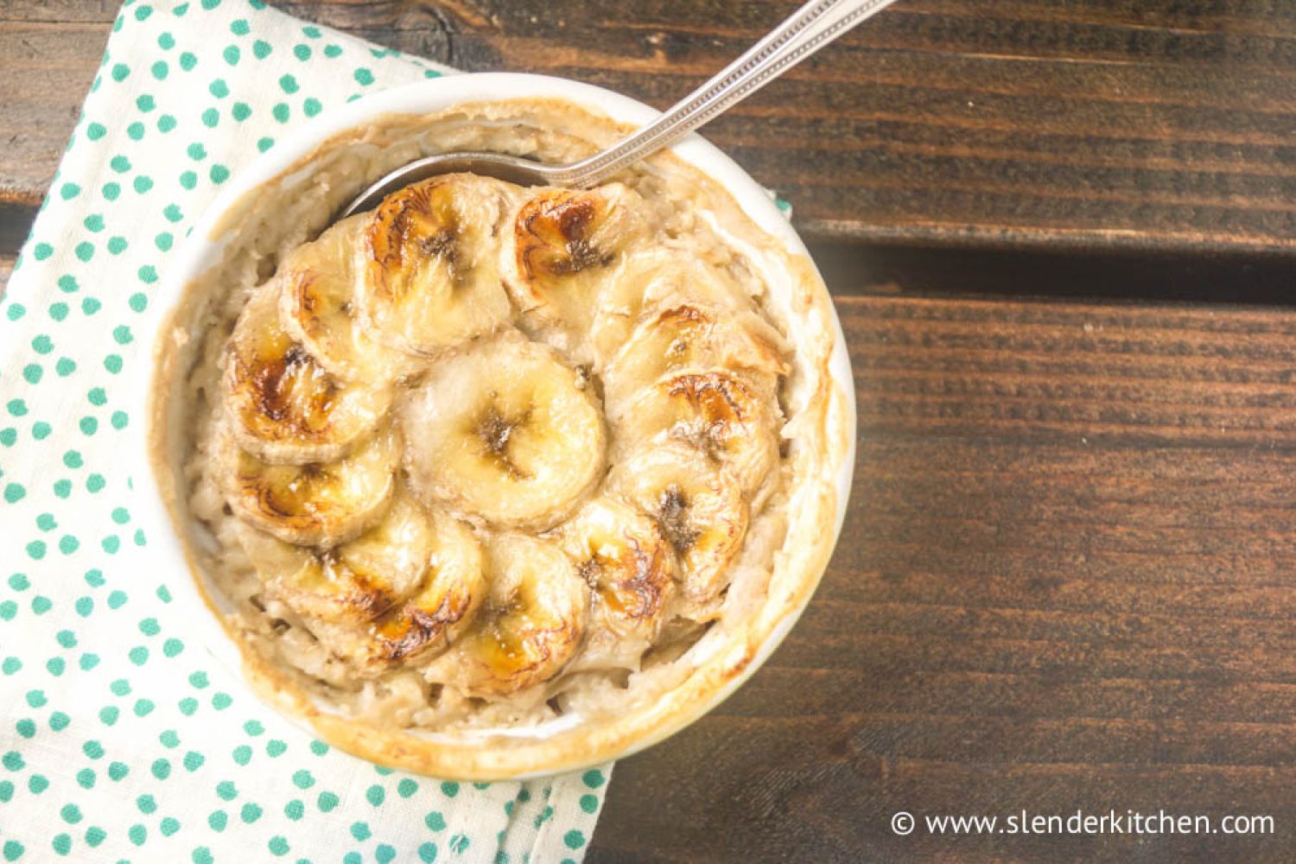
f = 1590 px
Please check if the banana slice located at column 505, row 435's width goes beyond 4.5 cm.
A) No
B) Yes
A)
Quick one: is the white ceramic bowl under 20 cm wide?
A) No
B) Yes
B)
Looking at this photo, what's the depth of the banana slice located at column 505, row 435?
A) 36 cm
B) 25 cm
B)
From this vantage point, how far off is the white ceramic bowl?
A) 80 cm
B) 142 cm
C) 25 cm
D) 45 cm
C)
